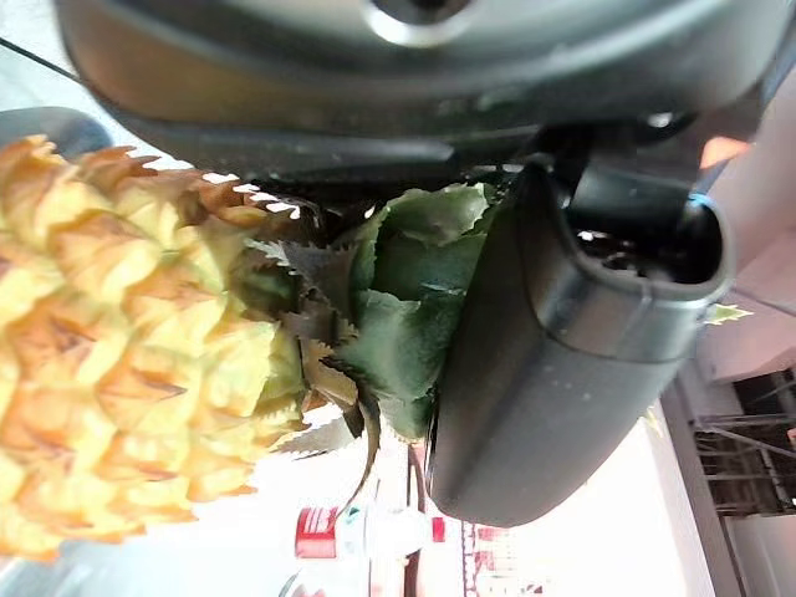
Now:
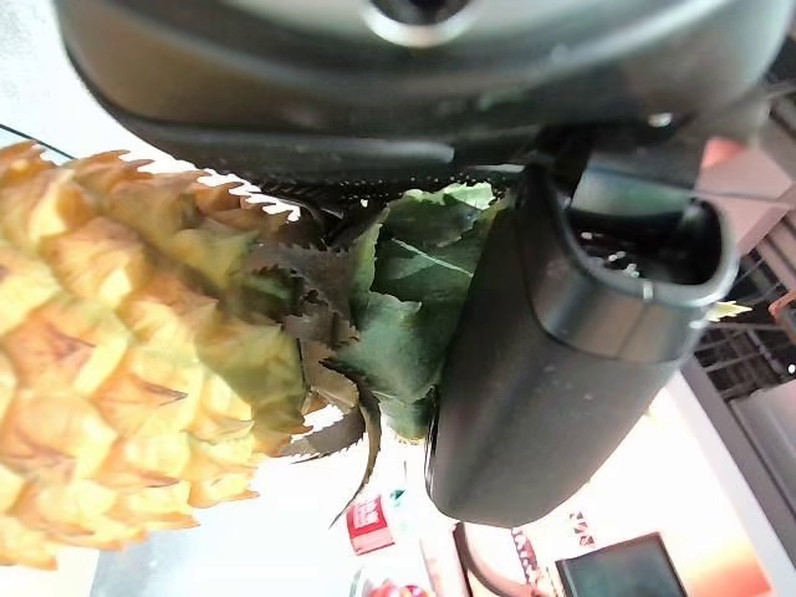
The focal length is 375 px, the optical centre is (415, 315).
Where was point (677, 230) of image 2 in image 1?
on the gripper
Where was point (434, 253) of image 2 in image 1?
moved
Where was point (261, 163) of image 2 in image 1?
on the gripper
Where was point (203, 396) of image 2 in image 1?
moved
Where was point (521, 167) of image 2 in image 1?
on the gripper
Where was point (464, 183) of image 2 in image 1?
on the gripper
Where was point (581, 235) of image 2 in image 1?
on the gripper
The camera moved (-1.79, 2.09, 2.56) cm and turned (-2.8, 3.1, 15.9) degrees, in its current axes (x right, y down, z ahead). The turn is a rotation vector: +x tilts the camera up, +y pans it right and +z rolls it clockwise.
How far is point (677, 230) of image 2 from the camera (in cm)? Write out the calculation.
Same point in image 1: it moves with the camera, so can't triangulate
Depth by eye: about 5.8 cm
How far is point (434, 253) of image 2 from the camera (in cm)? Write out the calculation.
Same point in image 1: it moved, so can't triangulate
Depth by eye: about 7.9 cm
